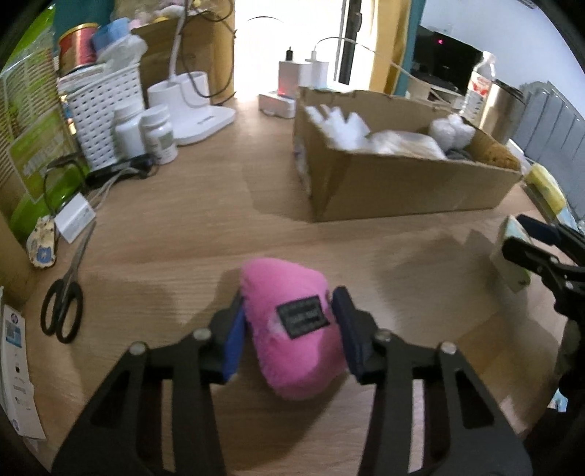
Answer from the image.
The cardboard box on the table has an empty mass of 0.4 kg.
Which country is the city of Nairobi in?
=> Kenya
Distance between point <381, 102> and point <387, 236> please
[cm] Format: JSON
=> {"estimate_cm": 15.6}
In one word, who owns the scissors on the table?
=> Unknown
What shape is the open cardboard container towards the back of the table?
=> Rectangular, like a box
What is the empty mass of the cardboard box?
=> The cardboard box has an empty mass of 0.4 kg.
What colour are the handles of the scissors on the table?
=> Black
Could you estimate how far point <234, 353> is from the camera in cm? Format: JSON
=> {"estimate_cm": 7.9}
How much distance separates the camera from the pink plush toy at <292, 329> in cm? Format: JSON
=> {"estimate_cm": 8.9}
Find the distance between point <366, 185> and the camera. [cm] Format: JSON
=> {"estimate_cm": 13.6}
